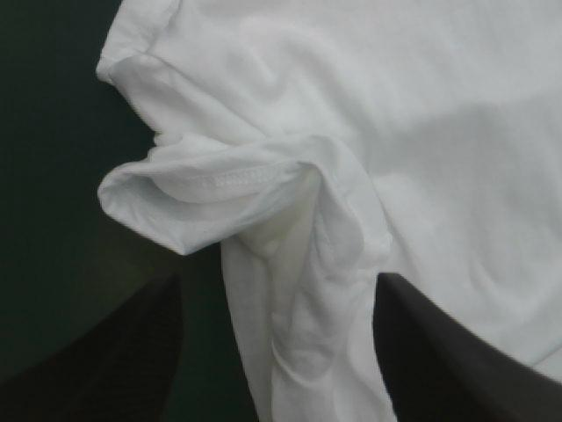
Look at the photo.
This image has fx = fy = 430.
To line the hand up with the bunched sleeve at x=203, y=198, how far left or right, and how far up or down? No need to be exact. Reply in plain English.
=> Translate 3 cm to the left and 0 cm up.
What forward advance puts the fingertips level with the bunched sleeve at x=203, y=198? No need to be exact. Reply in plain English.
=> Close to 8 cm.
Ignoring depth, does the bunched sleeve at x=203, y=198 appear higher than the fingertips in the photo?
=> Yes.
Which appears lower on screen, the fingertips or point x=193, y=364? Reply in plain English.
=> In the shot, point x=193, y=364 appears lower than the fingertips.
